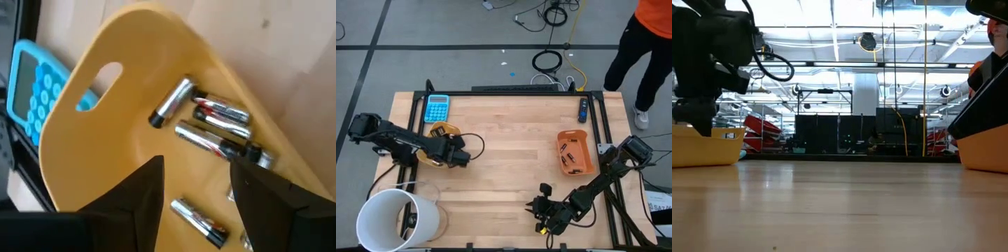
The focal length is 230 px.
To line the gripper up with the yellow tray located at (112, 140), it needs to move seven centimetres left.
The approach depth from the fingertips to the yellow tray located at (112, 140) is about nine centimetres.
